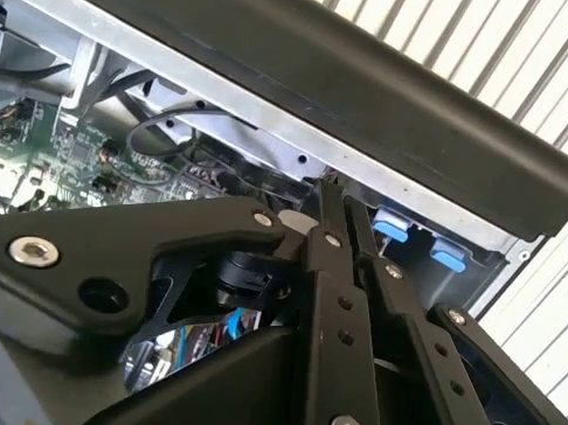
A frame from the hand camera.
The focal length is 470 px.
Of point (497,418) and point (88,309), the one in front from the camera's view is point (88,309).
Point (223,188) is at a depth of 353 millimetres.
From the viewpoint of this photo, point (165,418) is 63 millimetres away.
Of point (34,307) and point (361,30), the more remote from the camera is point (361,30).
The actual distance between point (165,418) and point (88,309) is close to 19 millimetres.
